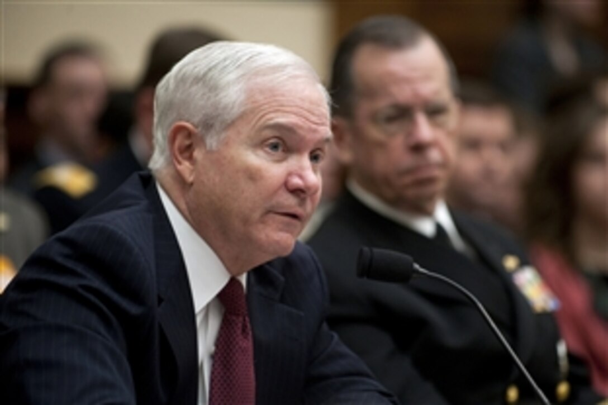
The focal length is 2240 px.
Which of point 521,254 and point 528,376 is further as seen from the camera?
point 521,254

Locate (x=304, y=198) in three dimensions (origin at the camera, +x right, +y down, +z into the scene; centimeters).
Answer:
(0, -1, 355)

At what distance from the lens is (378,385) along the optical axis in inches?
155

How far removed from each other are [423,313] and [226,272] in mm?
967

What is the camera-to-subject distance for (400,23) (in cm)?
518

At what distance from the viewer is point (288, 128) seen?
350 centimetres

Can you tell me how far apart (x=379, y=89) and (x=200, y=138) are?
1.52m

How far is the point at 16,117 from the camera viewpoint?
10.7 metres

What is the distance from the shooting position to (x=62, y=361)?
298cm

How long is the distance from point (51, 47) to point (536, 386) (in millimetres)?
6598

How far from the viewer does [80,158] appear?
966cm

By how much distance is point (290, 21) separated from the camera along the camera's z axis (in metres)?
10.4

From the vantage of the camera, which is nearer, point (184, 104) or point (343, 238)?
point (184, 104)

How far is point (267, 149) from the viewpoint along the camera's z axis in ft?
11.5

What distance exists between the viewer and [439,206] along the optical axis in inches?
208

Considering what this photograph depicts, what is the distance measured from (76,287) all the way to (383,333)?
1.47 meters

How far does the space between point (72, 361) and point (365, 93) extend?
2171 millimetres

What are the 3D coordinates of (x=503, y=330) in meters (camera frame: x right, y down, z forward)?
(0.43, 0.28, 4.88)

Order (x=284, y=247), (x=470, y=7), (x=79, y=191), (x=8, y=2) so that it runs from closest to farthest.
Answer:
(x=284, y=247)
(x=79, y=191)
(x=8, y=2)
(x=470, y=7)

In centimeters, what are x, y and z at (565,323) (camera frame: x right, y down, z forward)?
(72, 33, 618)

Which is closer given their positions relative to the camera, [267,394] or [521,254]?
[267,394]

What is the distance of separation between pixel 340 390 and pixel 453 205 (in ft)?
14.2

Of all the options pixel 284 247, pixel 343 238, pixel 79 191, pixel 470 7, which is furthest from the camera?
pixel 470 7
